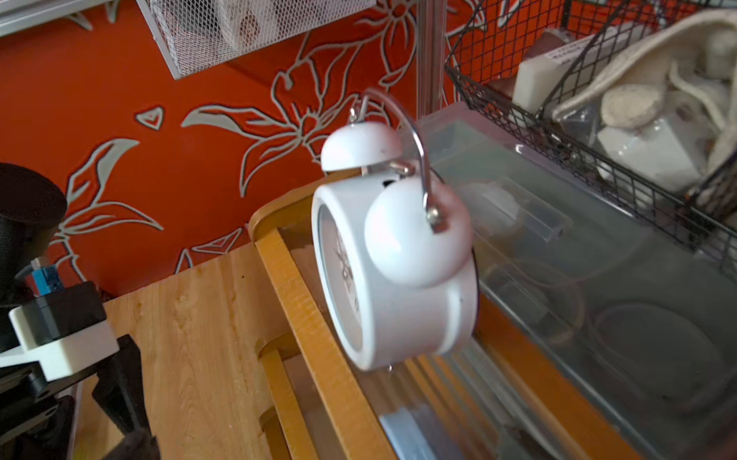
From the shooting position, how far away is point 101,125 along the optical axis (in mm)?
502

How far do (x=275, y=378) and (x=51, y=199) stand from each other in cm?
22.9

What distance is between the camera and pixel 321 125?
2.199 feet

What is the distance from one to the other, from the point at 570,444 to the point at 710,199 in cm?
15.3

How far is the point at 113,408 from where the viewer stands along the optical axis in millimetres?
263

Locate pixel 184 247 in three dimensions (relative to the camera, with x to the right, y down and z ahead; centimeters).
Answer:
(-37.9, 3.3, 68.1)

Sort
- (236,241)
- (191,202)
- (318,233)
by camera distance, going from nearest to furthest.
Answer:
(318,233) → (191,202) → (236,241)

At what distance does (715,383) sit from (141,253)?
782 mm

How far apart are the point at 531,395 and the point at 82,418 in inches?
23.95

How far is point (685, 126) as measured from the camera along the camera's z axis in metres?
0.237

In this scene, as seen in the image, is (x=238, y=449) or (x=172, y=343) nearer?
(x=238, y=449)

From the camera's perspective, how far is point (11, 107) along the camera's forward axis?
0.439 meters

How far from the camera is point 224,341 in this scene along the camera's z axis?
0.536 meters

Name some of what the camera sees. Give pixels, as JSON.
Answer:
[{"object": "wire basket", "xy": [651, 103]}, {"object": "clear bin", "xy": [623, 295]}]

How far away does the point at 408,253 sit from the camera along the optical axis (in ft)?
0.377

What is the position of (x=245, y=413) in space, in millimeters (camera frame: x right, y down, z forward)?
(-170, 235, 457)

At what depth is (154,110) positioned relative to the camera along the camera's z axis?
52.5cm

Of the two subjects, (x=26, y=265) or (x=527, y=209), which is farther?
(x=527, y=209)
